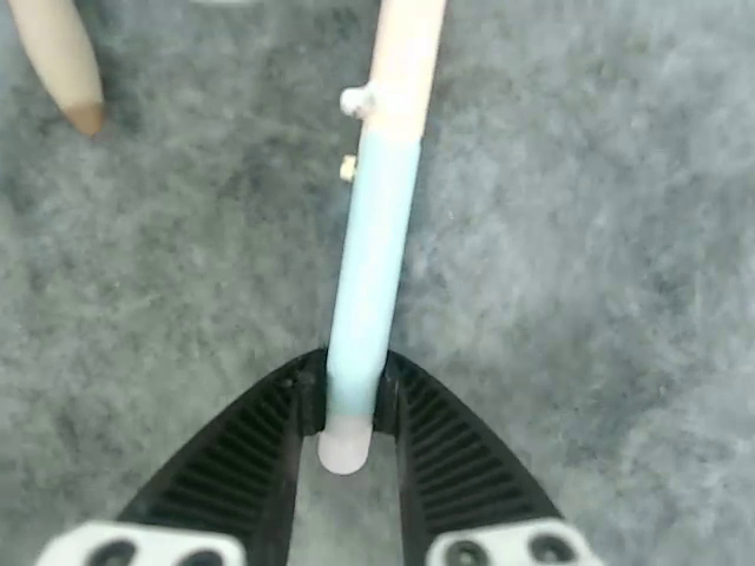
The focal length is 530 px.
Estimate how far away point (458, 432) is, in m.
0.099
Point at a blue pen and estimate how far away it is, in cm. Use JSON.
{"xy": [372, 271], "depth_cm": 10.5}
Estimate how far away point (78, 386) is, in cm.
11.7
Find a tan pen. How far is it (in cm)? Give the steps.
Position in the image: (58, 58)
Edge pixels: (37, 72), (93, 51)
Span in pixels = sqrt((93 - 37)^2 + (72 - 51)^2) = 60 px
True span ≈ 1.1 cm
Distance from the camera = focal length * true span / span in pixels = 530 * 1.1 / 60 = 9.7 cm
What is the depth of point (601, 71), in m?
0.114
